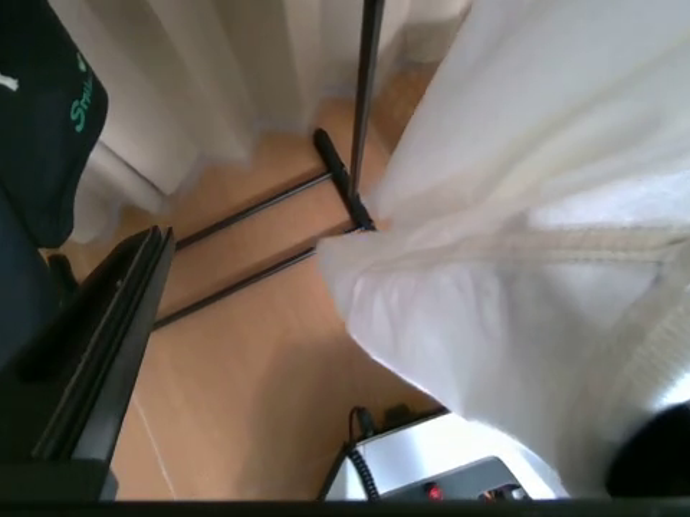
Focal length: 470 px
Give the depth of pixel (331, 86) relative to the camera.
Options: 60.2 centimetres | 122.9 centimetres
122.9 centimetres
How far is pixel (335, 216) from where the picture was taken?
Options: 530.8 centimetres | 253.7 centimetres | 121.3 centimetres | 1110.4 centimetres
121.3 centimetres
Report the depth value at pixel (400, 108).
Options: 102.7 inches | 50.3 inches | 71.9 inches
50.3 inches
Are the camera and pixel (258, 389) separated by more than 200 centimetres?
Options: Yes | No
No
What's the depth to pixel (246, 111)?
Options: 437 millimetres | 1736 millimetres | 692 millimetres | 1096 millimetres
1096 millimetres
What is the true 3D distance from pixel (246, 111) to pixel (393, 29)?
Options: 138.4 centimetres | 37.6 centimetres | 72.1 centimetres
37.6 centimetres
